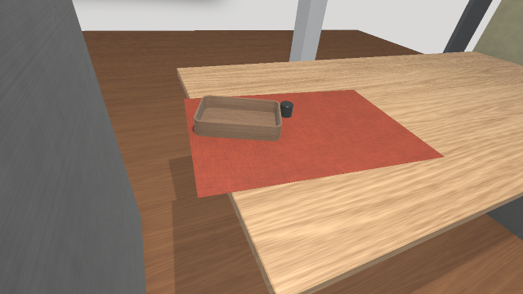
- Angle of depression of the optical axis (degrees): 37
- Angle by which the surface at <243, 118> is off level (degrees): 0
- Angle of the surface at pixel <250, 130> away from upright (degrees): 0
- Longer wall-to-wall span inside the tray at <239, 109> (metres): 0.204
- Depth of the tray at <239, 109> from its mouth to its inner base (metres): 0.036
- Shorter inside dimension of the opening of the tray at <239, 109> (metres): 0.132
